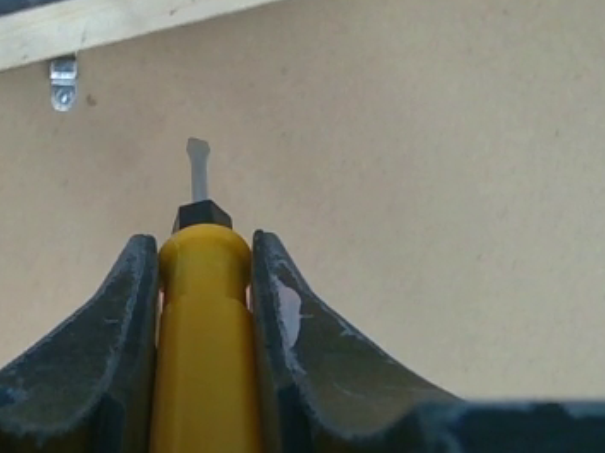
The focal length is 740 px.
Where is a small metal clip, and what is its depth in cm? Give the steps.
Pixel: (64, 82)
Edge pixels: (64, 57), (64, 111)
Apparent size = 111 - 57 = 54 px
True size: about 1.7 cm
Distance = focal length * true size / apparent size = 740 * 1.7 / 54 = 23.3 cm
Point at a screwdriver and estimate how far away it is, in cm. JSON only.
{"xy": [207, 395], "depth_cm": 7.4}
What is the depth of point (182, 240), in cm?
13.2
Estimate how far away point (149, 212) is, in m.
0.239
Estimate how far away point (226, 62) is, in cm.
22.9
